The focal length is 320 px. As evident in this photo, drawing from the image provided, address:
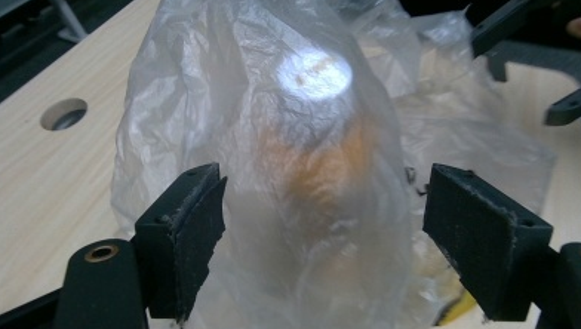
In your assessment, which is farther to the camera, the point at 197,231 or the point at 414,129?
the point at 414,129

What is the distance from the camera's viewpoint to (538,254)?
0.219ft

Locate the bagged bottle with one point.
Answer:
(322,172)

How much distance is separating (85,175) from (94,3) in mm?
1994

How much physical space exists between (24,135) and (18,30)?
1888 millimetres

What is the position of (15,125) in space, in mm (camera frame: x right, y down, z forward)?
(-299, -43, 350)

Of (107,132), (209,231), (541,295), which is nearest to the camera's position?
(541,295)

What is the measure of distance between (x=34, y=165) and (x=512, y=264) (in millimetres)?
389

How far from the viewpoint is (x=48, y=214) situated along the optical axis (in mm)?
284

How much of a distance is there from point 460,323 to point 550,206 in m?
0.136

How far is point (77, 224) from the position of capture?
10.86 inches

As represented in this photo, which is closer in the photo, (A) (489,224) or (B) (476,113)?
(A) (489,224)

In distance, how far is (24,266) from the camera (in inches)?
10.12

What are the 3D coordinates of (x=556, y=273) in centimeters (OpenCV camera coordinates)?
(5.4, 2.2, 6.4)

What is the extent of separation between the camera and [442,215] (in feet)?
0.305

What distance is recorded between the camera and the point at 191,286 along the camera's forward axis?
0.077 m

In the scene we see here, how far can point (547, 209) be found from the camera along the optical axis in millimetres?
264

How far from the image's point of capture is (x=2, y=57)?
5.143ft
